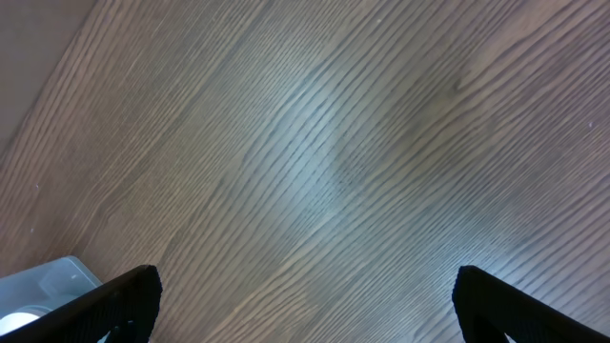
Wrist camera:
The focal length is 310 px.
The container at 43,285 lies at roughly 383mm from the camera.
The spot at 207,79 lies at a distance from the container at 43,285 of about 330mm.
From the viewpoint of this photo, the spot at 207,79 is 351mm away.
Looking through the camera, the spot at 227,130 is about 356mm away.
